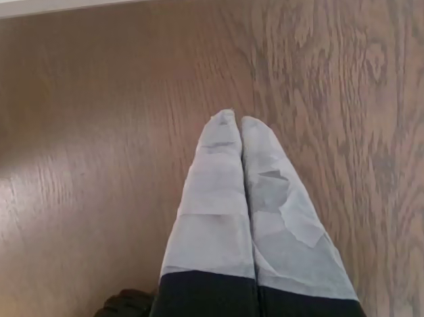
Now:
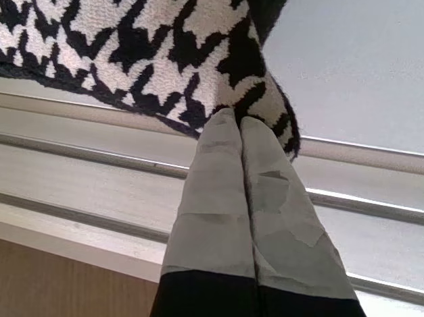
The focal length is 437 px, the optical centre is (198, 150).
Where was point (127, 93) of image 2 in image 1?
out of view
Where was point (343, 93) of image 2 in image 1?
out of view
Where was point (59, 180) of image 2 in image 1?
out of view
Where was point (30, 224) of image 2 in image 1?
out of view
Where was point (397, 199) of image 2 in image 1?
out of view
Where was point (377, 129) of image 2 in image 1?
out of view
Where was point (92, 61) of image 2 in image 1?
out of view
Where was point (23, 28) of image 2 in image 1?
out of view
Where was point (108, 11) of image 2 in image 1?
out of view
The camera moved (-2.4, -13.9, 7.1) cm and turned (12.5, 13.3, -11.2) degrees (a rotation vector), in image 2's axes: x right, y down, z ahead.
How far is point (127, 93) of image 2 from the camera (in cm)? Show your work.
In image 1: out of view, so can't triangulate
Estimated depth ≈ 15.0 cm
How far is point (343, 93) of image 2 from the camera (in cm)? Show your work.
In image 1: out of view, so can't triangulate
Estimated depth ≈ 23.3 cm
